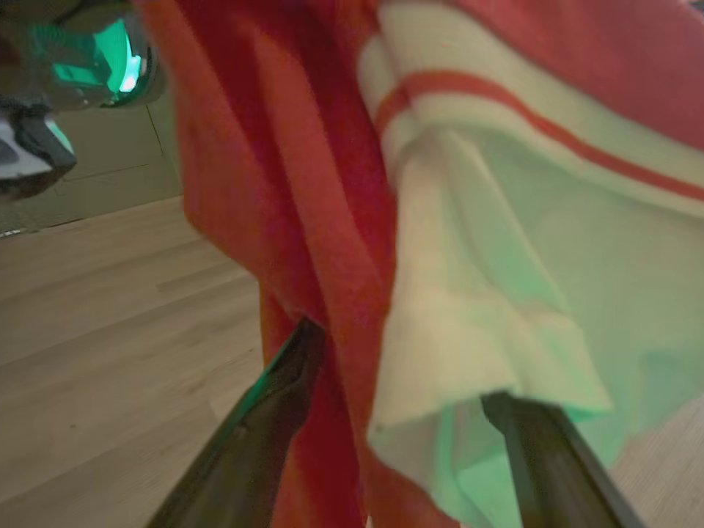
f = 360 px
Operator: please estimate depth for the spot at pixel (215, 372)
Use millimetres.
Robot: 892
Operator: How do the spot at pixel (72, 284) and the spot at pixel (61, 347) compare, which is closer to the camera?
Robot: spot at pixel (61, 347)
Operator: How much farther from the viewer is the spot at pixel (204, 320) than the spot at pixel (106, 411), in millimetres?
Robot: 242
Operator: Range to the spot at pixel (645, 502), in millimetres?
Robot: 489
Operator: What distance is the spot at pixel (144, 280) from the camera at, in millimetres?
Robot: 1348
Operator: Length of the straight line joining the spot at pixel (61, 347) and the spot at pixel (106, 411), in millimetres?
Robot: 357
